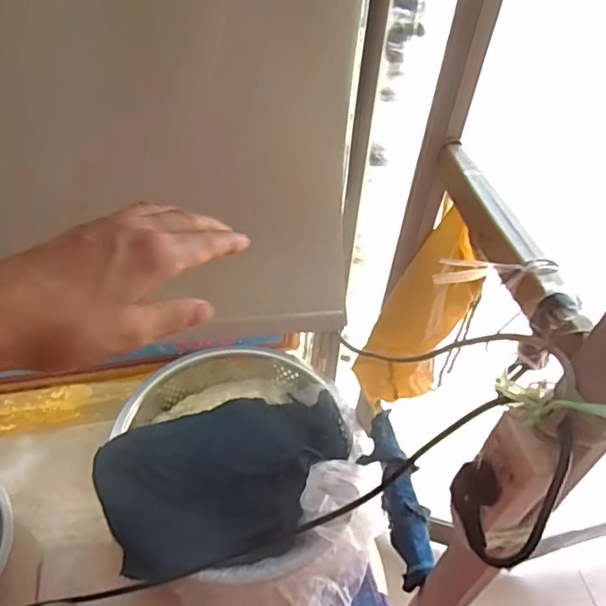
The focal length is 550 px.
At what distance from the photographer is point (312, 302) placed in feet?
2.549

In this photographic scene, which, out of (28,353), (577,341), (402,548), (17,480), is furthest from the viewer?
(17,480)

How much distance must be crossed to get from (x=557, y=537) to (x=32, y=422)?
1.200 m

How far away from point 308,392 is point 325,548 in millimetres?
269

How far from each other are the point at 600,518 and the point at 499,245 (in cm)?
115.4

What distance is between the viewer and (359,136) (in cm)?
69.0

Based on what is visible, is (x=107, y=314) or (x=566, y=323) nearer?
(x=107, y=314)

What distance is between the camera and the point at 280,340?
42.41 inches

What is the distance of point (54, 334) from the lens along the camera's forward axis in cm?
23.8

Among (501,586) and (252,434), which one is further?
(501,586)

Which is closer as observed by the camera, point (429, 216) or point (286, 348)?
point (429, 216)

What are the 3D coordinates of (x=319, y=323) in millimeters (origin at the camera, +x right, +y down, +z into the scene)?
(23, 28, 792)

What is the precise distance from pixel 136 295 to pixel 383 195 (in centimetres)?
67.8

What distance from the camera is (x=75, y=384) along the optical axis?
41.07 inches

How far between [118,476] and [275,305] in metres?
0.383

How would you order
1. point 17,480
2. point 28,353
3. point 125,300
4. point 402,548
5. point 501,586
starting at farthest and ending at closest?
point 501,586, point 17,480, point 402,548, point 125,300, point 28,353

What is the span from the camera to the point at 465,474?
17.80 inches

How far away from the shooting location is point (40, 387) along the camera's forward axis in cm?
100.8

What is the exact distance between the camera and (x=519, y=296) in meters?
0.445

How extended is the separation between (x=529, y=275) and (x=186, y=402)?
0.722m

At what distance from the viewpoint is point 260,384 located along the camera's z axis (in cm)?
105.2

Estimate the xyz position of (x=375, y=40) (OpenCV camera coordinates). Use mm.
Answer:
(80, -292, 610)

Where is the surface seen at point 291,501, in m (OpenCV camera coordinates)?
(-0.018, 0.307, 0.867)
